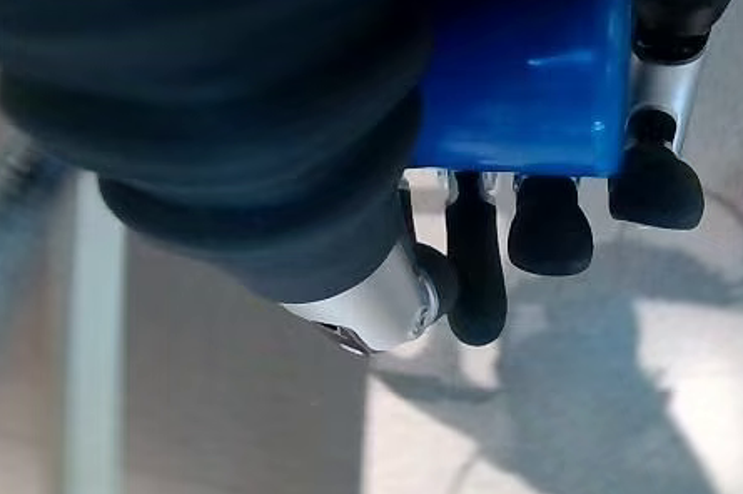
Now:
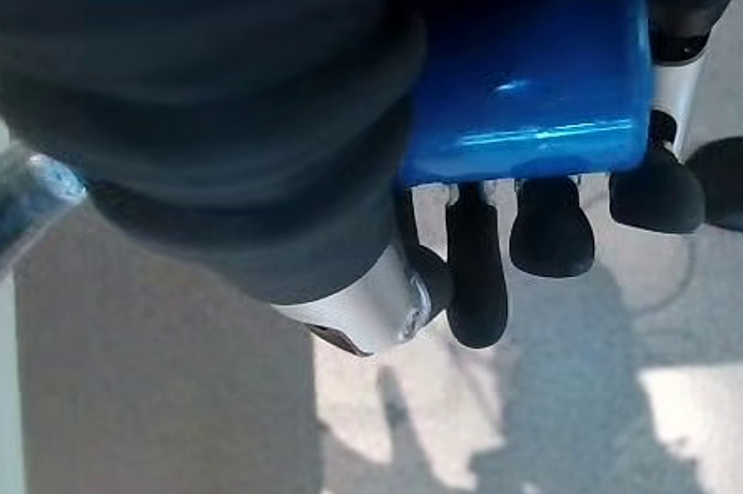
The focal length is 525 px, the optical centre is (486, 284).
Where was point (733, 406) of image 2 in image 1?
out of view
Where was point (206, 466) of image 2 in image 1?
[269, 408]
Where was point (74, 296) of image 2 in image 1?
hidden
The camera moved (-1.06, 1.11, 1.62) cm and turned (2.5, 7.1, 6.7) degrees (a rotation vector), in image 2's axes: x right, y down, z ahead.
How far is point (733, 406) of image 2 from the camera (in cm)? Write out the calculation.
Same point in image 1: out of view, so can't triangulate
Depth by eye ≈ 43.8 cm
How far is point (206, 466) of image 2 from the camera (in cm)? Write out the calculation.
Same point in image 1: (269, 408)
Lens distortion: small
Corrected for the turn = (269, 408) rotated by (-2.5, -7.1, -6.7) degrees = (204, 471)
Disparity in y = 471 − 466 = 5 px, too small to triangulate
Depth by eye ≈ 47.7 cm
